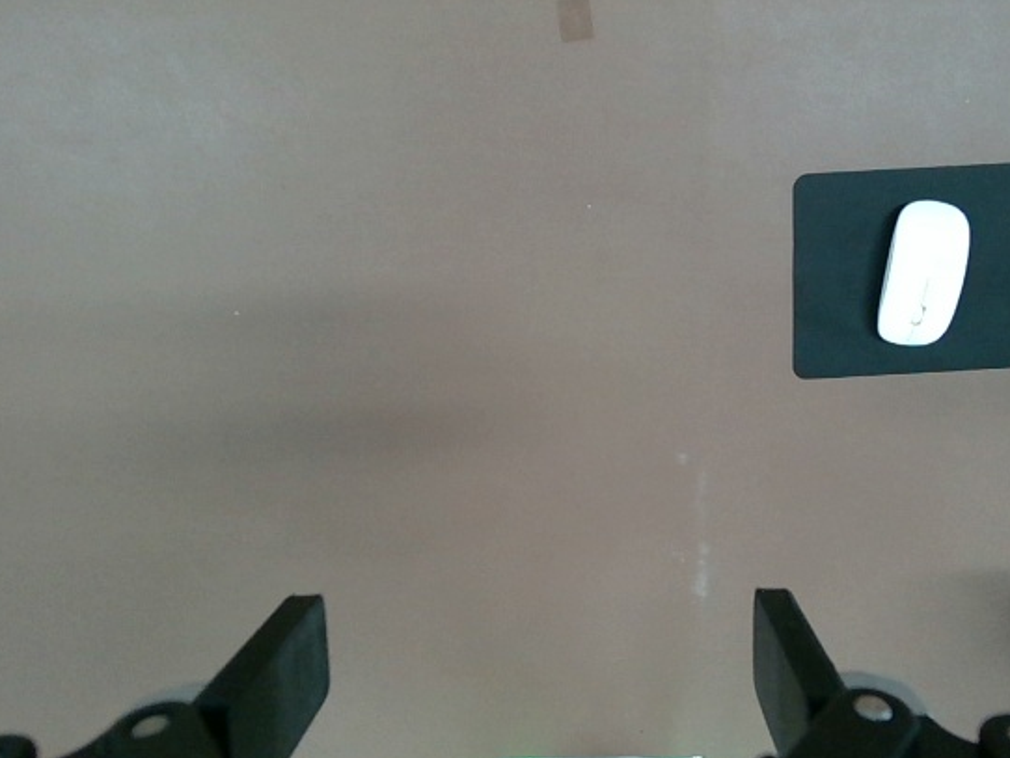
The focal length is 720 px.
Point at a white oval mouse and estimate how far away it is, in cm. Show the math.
Pixel: (923, 272)
Edge pixels: (910, 345), (939, 201)
Size in the image = sqrt((939 - 910)**2 + (345 - 201)**2) = 147 px
Physical size ~ 11.2 cm
Depth = focal length * physical size / size in the image = 720 * 11.2 / 147 = 54.9 cm
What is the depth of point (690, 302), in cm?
56.9
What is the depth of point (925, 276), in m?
0.543
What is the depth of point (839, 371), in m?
0.584
